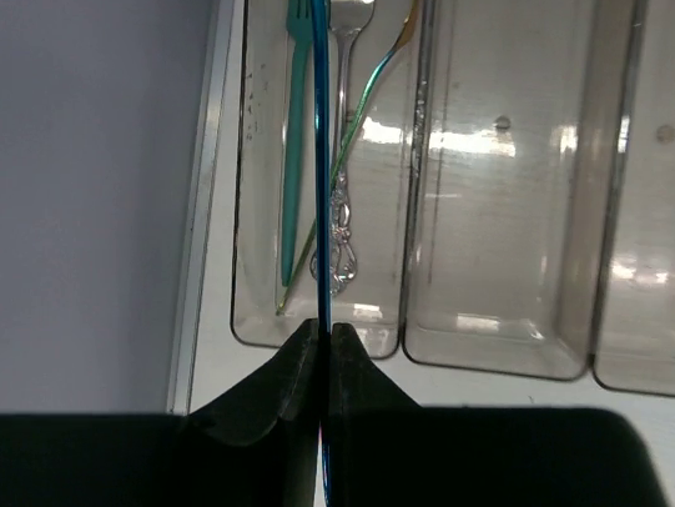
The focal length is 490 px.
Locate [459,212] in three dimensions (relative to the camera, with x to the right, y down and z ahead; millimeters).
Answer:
(64, -21, 257)

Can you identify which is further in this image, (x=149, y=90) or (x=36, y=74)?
(x=149, y=90)

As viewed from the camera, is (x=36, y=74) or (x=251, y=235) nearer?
(x=36, y=74)

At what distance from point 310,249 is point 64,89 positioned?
5.33 inches

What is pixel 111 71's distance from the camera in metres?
0.22

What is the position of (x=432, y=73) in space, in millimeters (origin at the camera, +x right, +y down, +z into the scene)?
(49, -93, 255)

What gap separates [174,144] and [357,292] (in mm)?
133

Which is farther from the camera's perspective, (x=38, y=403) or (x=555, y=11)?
(x=555, y=11)

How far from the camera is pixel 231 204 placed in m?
0.28

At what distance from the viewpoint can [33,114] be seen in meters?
0.19

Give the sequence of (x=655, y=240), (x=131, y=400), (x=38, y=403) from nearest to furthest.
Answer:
(x=38, y=403)
(x=655, y=240)
(x=131, y=400)

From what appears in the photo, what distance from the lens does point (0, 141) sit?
17.5 centimetres

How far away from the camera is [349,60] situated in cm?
26.2

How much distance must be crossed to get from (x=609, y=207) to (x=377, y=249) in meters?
0.12

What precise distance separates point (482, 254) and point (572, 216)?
0.158ft

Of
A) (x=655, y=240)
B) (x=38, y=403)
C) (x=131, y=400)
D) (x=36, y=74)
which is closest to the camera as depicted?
(x=36, y=74)

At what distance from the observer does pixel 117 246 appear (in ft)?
0.81

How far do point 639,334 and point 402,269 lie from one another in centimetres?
12.6

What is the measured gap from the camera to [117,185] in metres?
0.24

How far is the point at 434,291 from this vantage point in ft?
0.86

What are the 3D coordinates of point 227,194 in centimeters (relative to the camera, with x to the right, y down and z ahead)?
(-6.3, -3.4, 28.2)

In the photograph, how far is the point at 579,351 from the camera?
250mm
